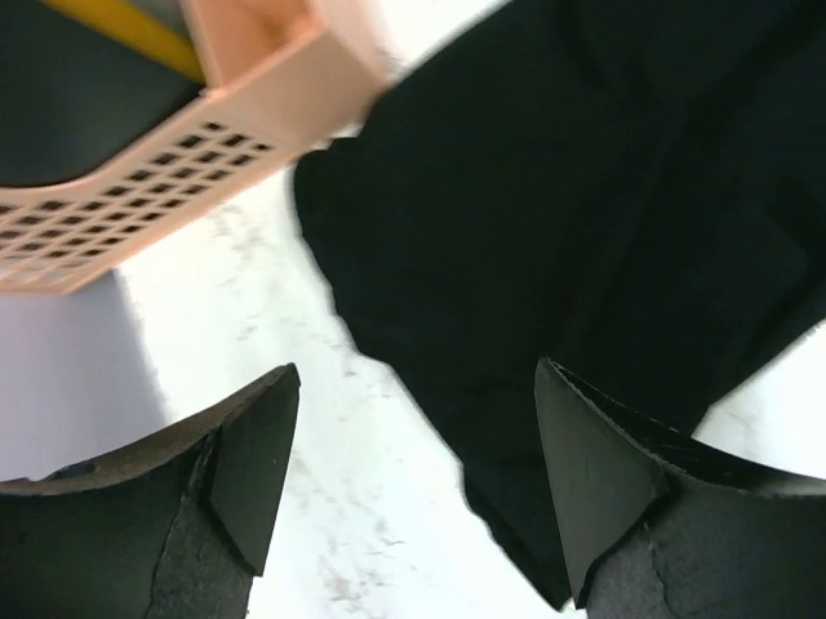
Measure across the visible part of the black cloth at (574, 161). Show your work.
Physical size: about 22.8 cm
Edge pixels: (470, 28), (745, 379)
Apparent size = sqrt((745 - 470)^2 + (379 - 28)^2) = 446 px
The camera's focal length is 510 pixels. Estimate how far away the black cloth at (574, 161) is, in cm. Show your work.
Distance = focal length * physical size / apparent size = 510 * 22.8 / 446 = 26.1 cm
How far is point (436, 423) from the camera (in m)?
0.284
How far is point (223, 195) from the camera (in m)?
0.347
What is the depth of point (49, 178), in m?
0.264
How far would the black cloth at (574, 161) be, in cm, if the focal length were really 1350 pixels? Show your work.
Distance = focal length * physical size / apparent size = 1350 * 22.8 / 446 = 69.0 cm
